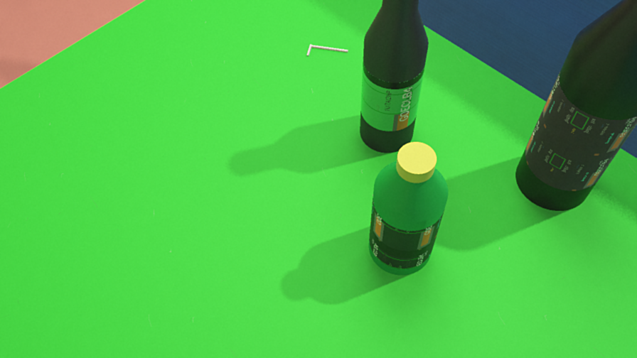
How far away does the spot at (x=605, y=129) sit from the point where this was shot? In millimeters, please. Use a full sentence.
The spot at (x=605, y=129) lies at roughly 494 millimetres from the camera.

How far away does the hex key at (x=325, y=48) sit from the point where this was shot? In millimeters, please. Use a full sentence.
The hex key at (x=325, y=48) lies at roughly 740 millimetres from the camera.

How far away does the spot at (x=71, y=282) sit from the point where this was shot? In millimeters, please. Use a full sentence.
The spot at (x=71, y=282) lies at roughly 584 millimetres from the camera.

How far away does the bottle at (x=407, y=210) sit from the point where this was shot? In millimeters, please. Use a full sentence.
The bottle at (x=407, y=210) lies at roughly 482 millimetres from the camera.

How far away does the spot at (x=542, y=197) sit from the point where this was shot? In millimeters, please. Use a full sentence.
The spot at (x=542, y=197) lies at roughly 599 millimetres from the camera.

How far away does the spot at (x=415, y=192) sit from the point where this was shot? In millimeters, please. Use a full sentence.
The spot at (x=415, y=192) lies at roughly 473 millimetres from the camera.

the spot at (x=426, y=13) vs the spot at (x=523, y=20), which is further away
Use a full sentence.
From the camera's viewpoint, the farther of the spot at (x=426, y=13) and the spot at (x=523, y=20) is the spot at (x=426, y=13).

